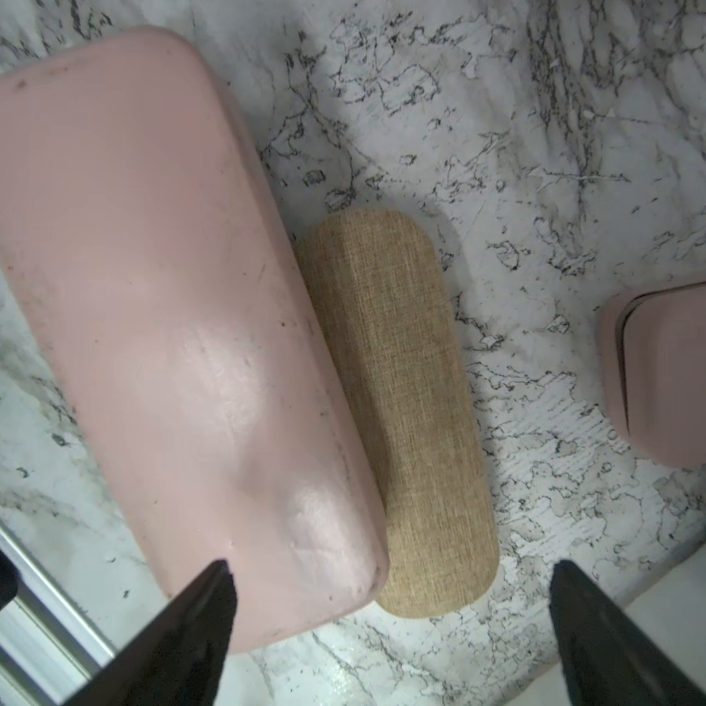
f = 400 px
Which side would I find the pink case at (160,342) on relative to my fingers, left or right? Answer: left
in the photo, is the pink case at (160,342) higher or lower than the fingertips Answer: higher
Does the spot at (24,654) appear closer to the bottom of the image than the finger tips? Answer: yes
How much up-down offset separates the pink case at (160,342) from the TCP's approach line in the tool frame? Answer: up 4.5 centimetres
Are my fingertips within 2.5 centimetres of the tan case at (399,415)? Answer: no
